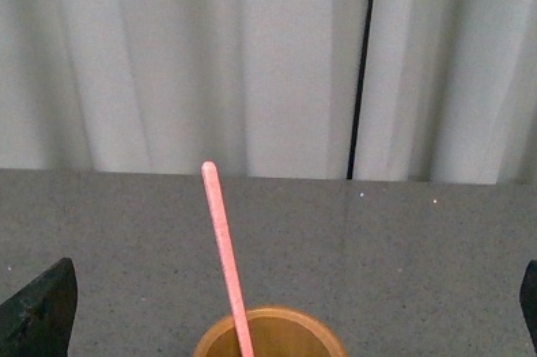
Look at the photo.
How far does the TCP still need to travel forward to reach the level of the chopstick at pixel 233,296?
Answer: Roughly 0.14 m.
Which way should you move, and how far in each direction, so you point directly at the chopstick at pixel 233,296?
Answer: 0.01 m left and 0.15 m down should do it.
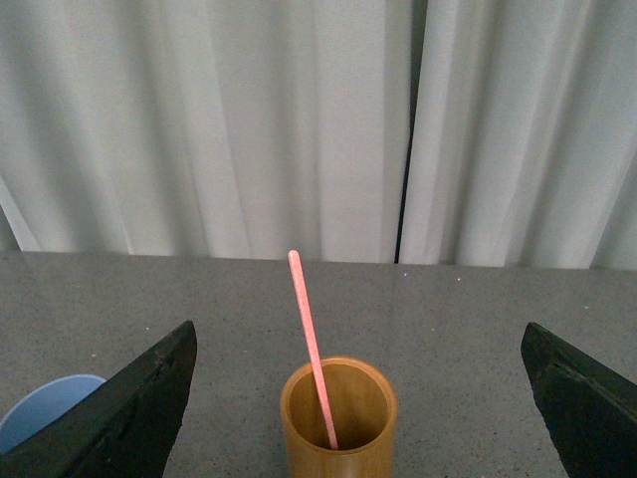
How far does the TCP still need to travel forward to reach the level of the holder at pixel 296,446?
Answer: Roughly 0.08 m.
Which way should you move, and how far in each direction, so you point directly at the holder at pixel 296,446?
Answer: 0.02 m left and 0.17 m down should do it.
